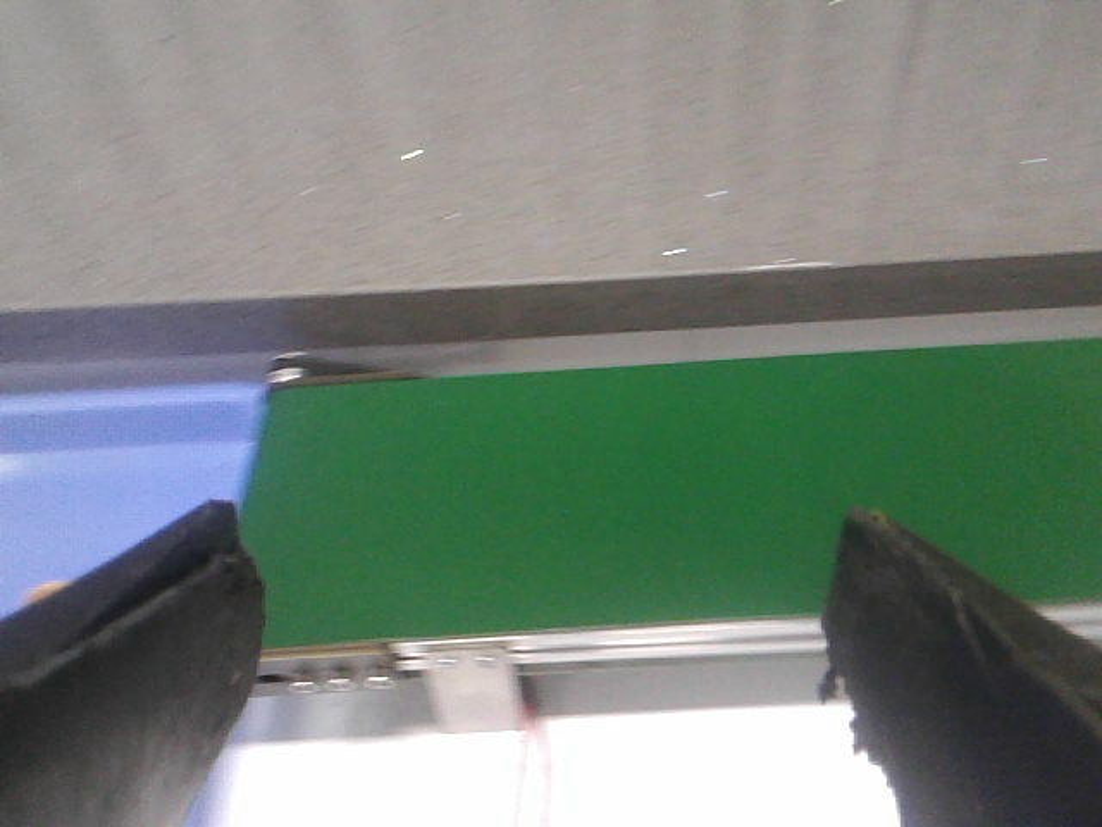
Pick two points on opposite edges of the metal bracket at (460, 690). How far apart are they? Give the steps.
True span ≈ 3.6 cm
Edges: (429, 690), (519, 690)
Apparent span = 519 - 429 = 90 px
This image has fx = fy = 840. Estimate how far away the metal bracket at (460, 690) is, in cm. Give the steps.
Distance from the camera = focal length * true span / apparent span = 840 * 3.6 / 90 = 33.6 cm
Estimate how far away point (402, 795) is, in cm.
35.0
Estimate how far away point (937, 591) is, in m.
0.082
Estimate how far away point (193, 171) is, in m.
0.560
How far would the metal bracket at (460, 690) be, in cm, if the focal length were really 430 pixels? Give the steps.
Distance from the camera = focal length * true span / apparent span = 430 * 3.6 / 90 = 17.2 cm
